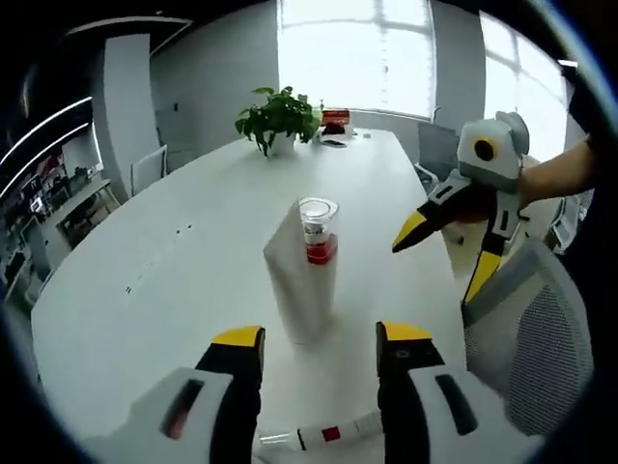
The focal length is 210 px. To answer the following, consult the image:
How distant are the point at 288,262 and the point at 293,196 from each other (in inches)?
17.46

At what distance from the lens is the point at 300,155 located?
35.04 inches

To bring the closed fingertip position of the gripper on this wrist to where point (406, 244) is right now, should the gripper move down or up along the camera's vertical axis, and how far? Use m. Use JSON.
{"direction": "up", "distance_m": 0.038}

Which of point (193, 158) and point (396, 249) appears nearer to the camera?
point (396, 249)

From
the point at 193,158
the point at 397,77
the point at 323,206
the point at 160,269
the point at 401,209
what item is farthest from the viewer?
the point at 193,158

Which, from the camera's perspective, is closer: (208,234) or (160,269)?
(160,269)

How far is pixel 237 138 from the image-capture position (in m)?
2.417

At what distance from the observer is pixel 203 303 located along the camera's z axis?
0.279 m

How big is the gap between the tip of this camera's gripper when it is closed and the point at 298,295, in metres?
0.029

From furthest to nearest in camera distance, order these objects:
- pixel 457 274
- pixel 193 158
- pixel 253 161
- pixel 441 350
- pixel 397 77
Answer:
pixel 193 158
pixel 397 77
pixel 457 274
pixel 253 161
pixel 441 350

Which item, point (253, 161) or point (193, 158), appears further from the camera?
point (193, 158)

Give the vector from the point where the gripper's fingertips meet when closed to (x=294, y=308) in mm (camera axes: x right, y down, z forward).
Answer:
(-12, 11, 30)

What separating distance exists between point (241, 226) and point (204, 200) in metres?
0.228

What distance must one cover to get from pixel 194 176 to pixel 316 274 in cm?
82.1

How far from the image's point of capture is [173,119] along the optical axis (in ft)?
7.641

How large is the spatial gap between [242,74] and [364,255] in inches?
105.94

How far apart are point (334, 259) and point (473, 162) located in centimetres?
18.4

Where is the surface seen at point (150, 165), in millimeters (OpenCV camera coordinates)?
(-923, -369, 831)

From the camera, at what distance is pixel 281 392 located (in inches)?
7.05

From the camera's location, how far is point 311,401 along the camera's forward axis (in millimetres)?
171

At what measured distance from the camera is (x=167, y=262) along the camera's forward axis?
0.348m

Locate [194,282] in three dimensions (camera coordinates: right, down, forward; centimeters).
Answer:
(-21.2, 9.1, 31.1)

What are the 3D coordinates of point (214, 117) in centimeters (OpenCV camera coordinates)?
(-136.8, -157.2, 226.5)

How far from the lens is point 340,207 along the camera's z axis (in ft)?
1.641

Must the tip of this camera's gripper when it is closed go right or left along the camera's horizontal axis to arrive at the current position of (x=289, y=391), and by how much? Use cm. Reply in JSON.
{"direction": "left", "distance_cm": 2.6}

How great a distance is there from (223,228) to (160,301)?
0.223 meters

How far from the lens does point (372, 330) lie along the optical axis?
245mm
